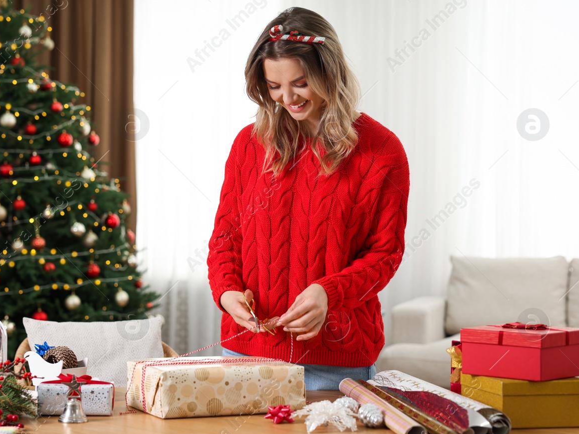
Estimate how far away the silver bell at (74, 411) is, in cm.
121.8
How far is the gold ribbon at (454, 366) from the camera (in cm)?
136.7
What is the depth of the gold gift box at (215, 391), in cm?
125.4
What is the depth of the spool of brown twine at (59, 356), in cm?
142.0
